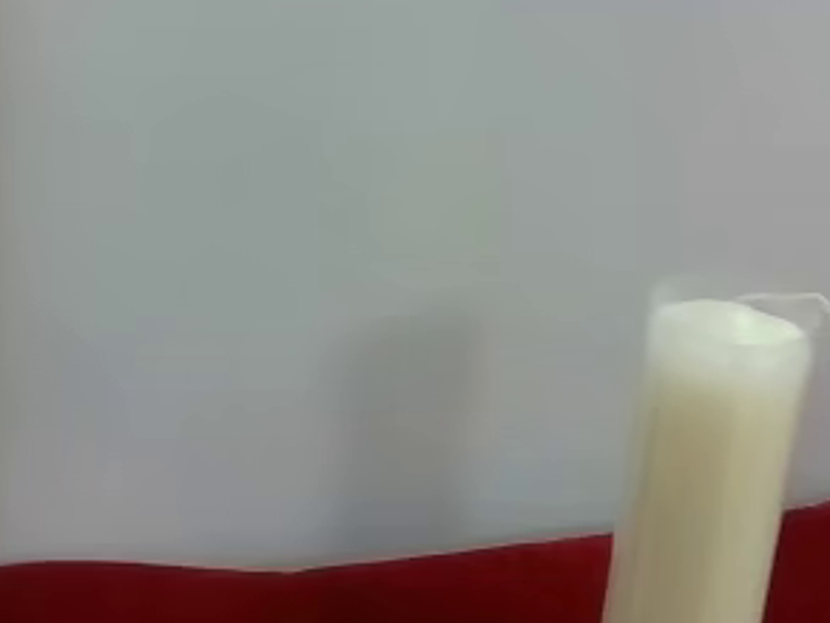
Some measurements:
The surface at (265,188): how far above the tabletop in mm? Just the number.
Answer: 139
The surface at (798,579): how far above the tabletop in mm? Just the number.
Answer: 0
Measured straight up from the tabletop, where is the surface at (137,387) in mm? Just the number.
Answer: 65
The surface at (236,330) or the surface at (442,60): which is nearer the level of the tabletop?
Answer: surface at (236,330)
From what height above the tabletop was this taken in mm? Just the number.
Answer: 381
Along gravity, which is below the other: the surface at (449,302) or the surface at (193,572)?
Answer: surface at (193,572)
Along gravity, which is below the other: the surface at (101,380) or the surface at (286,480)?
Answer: surface at (286,480)
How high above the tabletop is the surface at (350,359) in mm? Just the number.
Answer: 70
